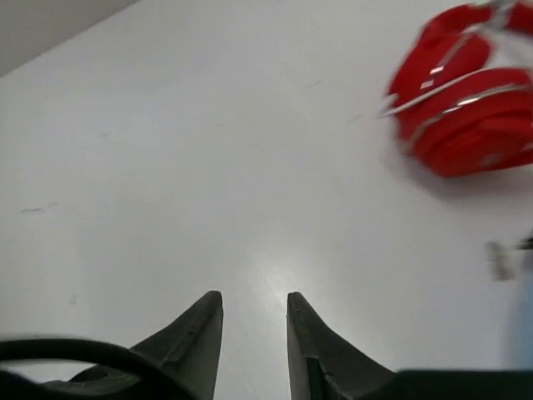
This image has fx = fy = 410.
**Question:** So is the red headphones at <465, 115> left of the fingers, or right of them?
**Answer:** right

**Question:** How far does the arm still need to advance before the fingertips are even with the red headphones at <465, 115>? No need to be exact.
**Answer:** approx. 15 centimetres

